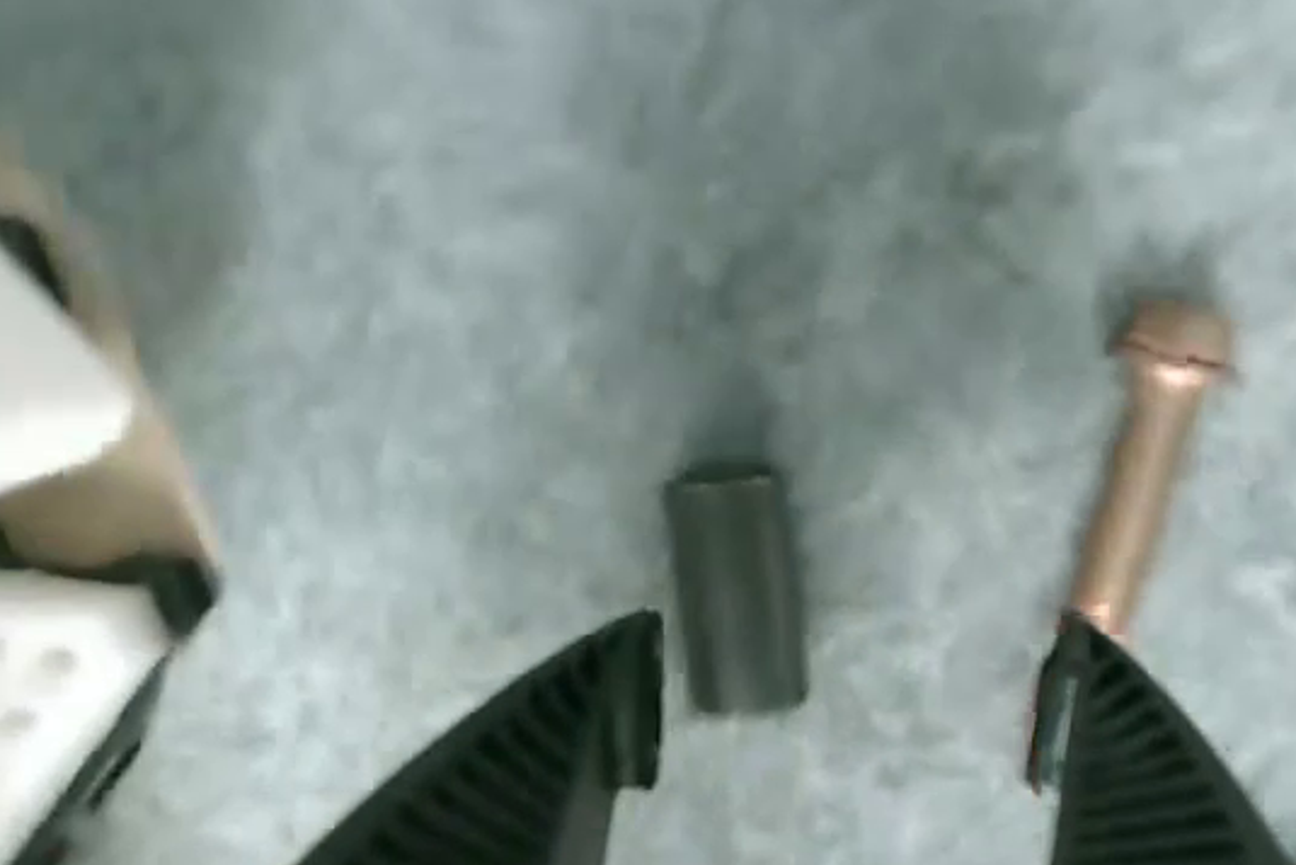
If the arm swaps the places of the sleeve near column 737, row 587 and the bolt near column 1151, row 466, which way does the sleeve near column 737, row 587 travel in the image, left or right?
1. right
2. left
1.
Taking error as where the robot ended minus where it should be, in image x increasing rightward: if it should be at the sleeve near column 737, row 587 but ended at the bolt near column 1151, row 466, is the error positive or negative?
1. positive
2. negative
1.
